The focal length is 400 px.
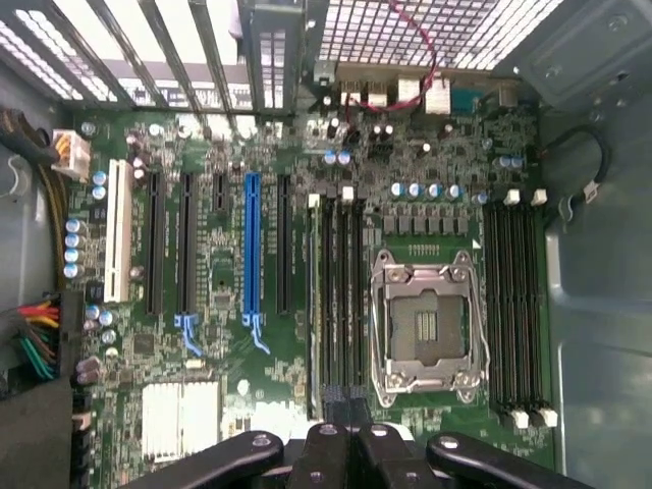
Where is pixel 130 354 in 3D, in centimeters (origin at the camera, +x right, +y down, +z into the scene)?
(-12.1, 6.5, 24.8)

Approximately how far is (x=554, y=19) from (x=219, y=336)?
0.844ft

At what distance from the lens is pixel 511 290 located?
27.9cm

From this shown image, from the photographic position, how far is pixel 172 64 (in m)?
0.210

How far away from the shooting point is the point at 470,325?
0.886 ft

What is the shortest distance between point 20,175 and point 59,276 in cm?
6.6

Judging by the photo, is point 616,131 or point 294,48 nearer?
point 294,48

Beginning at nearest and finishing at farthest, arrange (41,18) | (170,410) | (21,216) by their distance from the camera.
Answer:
(41,18)
(21,216)
(170,410)

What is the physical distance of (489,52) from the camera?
0.766 feet

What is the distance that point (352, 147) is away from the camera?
27.6 centimetres

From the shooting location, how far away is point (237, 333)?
0.257m

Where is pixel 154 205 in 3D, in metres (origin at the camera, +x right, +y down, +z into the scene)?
(-0.109, -0.028, 0.254)

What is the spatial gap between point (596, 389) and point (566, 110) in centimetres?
17.4

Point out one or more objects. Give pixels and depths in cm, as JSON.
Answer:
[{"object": "empty CPU socket", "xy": [426, 324], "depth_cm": 27.0}]

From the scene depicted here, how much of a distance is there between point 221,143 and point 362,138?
0.095 m

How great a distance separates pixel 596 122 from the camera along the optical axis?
24.2 centimetres

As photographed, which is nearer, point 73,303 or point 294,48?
point 294,48

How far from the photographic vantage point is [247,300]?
0.829ft
